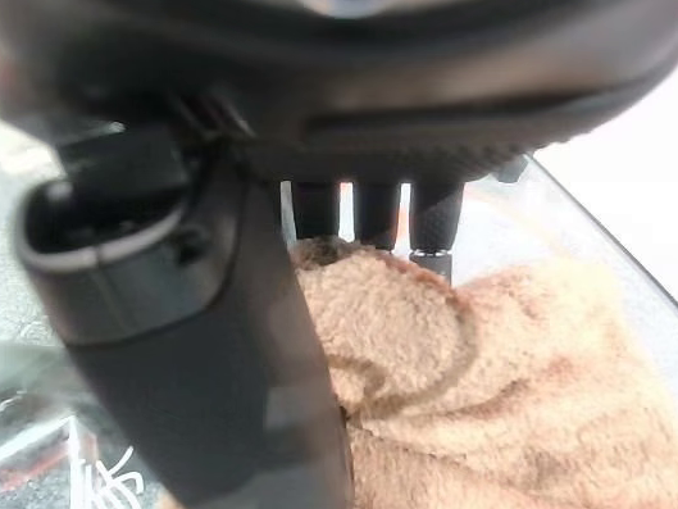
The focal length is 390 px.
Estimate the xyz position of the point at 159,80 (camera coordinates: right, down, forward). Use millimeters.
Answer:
(-21, -20, 47)

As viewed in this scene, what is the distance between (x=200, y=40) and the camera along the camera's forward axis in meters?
0.044

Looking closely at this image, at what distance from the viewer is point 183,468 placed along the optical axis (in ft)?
0.195

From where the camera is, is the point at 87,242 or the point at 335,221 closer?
the point at 87,242

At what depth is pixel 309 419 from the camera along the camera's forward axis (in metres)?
0.067

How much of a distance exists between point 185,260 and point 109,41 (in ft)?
0.082

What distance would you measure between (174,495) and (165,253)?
43mm

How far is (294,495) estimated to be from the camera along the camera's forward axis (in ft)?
0.227

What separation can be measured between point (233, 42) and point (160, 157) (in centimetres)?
1.6

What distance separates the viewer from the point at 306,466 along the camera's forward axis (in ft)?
0.224

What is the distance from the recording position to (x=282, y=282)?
0.198 ft

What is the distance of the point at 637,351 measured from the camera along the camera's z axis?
119mm

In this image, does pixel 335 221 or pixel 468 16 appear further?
pixel 335 221

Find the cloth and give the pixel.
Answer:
(524, 392)

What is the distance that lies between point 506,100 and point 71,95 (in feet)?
0.177

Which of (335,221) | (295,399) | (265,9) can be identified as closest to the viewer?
(265,9)

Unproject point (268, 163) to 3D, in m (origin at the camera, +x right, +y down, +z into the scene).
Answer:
(-0.011, -0.014, 0.061)

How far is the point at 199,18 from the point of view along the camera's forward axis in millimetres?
42
